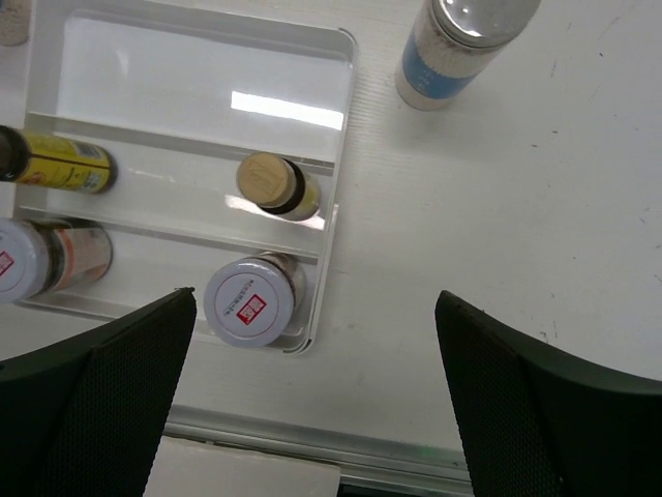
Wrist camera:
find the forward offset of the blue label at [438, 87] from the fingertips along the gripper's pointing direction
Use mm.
~203 mm
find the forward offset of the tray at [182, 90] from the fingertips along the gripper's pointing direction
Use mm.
~260 mm
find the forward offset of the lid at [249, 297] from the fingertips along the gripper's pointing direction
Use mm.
~70 mm
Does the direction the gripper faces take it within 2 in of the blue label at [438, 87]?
nope
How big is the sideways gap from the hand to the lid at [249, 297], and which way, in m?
left by 0.050 m
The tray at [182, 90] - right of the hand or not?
nope
